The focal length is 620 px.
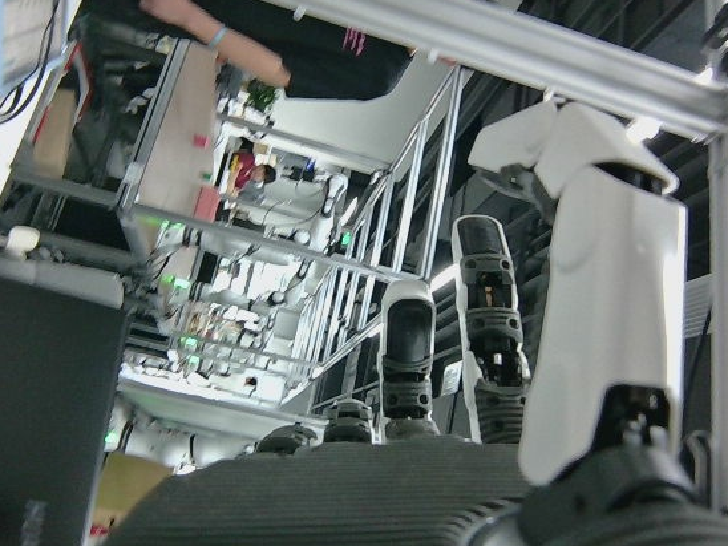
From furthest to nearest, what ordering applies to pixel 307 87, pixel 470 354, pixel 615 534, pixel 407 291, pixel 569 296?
pixel 307 87 > pixel 407 291 > pixel 470 354 > pixel 569 296 > pixel 615 534

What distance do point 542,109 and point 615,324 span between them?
54 mm

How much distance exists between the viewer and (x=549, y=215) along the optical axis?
0.362ft

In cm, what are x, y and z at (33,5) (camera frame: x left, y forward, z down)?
(60.7, 113.5, -49.1)

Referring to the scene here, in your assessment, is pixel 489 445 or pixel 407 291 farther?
pixel 407 291

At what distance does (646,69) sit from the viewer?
27.33 inches

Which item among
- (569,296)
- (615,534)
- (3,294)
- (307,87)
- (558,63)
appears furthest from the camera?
(307,87)

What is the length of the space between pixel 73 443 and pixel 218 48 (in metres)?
1.27

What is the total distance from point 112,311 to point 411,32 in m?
0.41

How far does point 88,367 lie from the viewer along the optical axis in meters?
0.57

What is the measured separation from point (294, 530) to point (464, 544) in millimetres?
23

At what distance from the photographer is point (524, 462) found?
9.1cm

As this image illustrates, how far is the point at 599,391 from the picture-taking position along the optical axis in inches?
3.29

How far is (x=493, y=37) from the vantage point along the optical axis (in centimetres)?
65.4

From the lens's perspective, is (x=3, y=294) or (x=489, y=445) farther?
(x=3, y=294)

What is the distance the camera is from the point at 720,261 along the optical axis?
2.223 feet

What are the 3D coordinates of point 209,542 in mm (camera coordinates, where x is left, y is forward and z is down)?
(21, 81, 36)

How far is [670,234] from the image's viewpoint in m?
0.09

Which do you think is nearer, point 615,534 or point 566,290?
point 615,534

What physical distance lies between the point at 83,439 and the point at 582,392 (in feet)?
1.96

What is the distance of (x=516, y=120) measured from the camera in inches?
5.13

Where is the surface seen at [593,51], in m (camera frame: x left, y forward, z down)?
(-0.249, 0.676, -0.241)

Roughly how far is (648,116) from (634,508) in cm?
73.6
